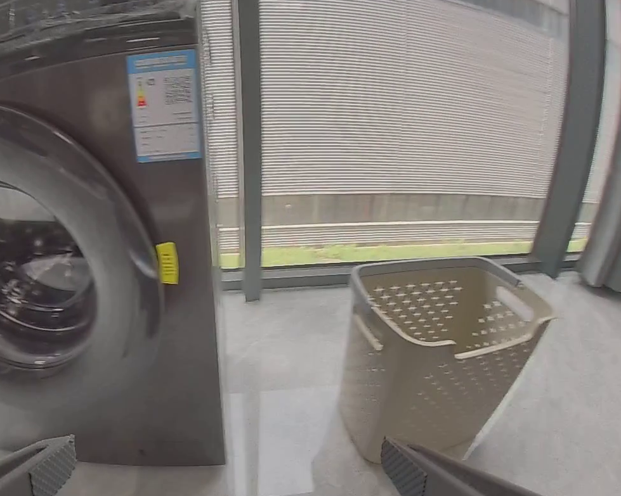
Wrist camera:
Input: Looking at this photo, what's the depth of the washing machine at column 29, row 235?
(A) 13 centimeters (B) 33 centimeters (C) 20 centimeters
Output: B
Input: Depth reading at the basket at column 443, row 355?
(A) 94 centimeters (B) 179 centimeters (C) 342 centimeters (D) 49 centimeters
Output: D
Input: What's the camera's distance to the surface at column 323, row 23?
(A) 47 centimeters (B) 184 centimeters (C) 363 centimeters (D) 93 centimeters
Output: D
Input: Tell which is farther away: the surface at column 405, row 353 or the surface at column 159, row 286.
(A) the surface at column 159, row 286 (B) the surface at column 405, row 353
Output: B
